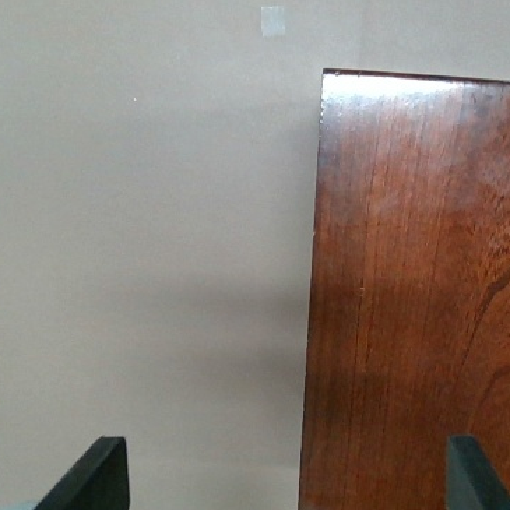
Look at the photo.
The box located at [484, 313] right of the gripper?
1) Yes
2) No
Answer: 1
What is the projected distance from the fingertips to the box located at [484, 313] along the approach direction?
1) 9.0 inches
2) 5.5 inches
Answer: 1
